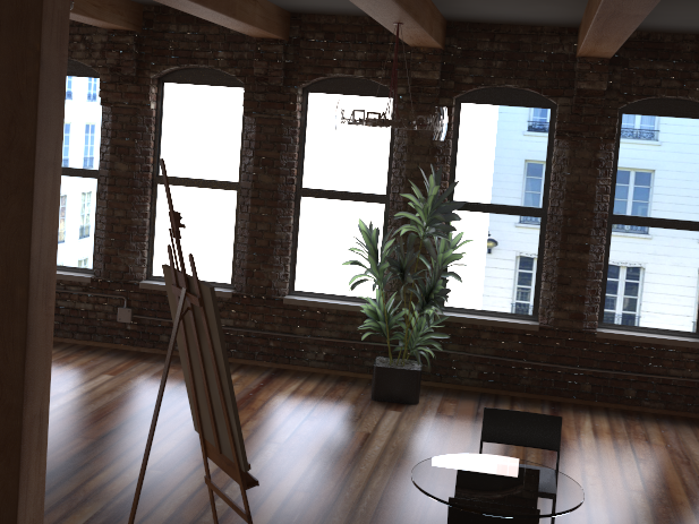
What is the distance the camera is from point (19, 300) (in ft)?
16.2

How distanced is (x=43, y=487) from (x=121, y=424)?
2318mm

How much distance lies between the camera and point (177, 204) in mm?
9940

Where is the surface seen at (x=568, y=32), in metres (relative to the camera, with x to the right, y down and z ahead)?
(1.95, -2.05, 8.85)

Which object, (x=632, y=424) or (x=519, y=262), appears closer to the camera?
(x=632, y=424)

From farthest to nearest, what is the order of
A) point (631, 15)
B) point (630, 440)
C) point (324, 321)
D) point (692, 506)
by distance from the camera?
point (324, 321), point (630, 440), point (692, 506), point (631, 15)

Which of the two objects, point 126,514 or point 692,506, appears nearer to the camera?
point 126,514

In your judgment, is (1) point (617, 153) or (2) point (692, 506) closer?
(2) point (692, 506)

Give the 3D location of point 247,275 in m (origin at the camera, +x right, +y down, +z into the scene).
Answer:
(-0.98, 0.13, 9.71)

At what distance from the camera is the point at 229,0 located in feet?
24.5

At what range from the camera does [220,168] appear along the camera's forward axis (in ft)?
32.3

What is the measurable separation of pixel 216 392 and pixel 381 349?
4.62 meters

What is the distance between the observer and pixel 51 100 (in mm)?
4925

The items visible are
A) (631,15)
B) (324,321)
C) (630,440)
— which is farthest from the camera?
(324,321)

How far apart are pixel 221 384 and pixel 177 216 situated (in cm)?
85

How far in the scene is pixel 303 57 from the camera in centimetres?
932

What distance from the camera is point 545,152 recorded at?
925cm

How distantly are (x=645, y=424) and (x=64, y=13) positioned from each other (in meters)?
6.08

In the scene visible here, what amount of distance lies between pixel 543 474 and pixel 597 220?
5.04m

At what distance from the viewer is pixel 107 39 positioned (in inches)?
373

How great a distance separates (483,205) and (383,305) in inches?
54.2

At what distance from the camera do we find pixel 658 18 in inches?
308

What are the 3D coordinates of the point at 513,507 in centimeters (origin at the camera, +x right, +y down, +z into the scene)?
(65, 96, 400)
